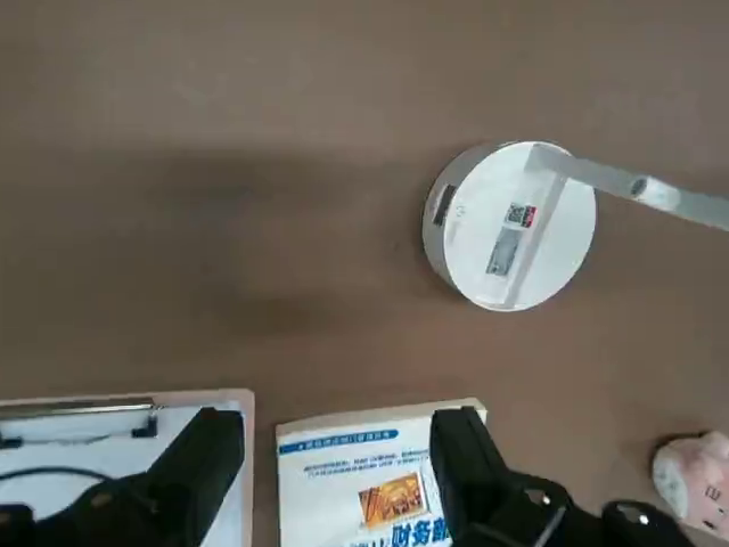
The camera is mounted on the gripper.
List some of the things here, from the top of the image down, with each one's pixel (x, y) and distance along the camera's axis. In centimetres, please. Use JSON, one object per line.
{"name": "white round lamp", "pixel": [507, 227], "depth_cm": 29.5}
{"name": "clipboard", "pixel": [116, 434], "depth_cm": 29.4}
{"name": "pink plush toy", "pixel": [691, 474], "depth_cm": 41.6}
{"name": "white book", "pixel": [355, 479], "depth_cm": 35.1}

